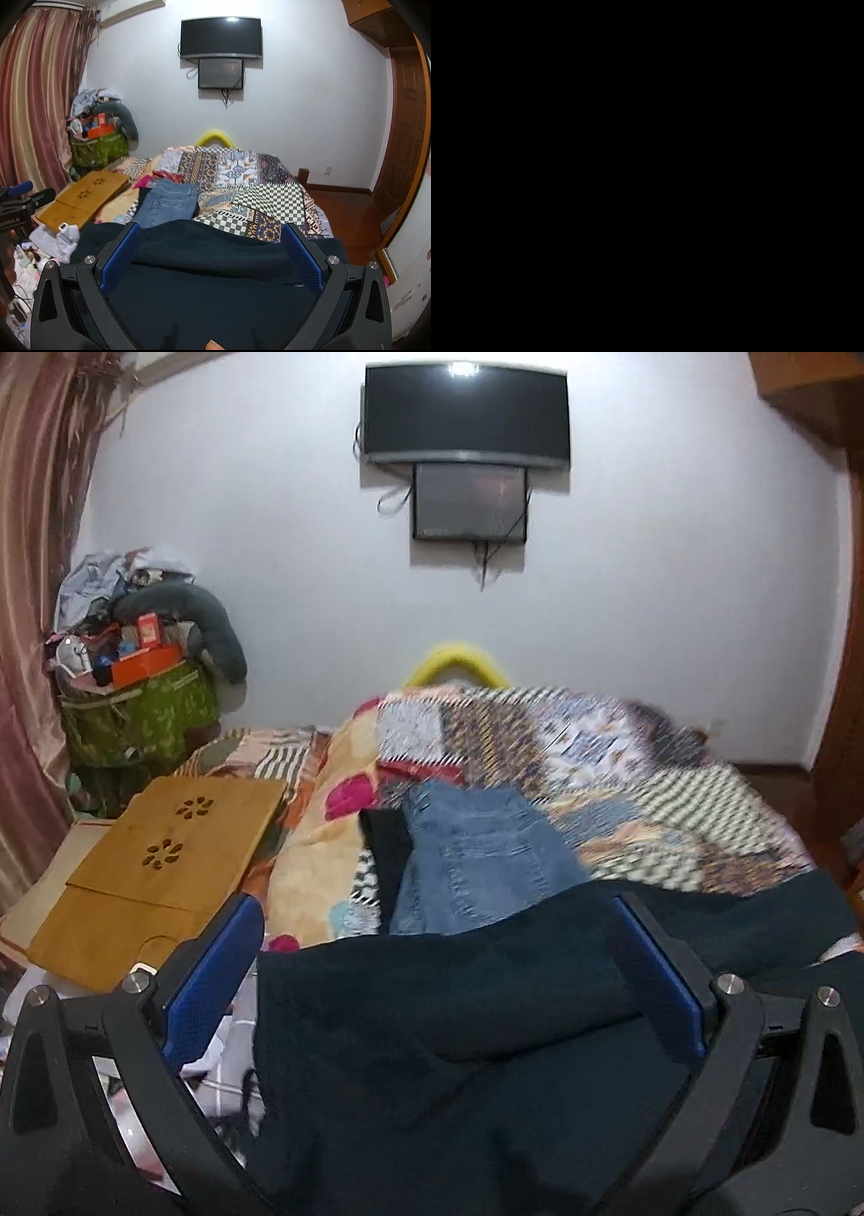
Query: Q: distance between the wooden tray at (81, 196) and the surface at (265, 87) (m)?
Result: 1.61
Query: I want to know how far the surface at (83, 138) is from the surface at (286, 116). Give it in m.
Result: 1.99
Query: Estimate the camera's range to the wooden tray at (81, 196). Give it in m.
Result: 0.65
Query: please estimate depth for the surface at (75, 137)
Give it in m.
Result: 1.29
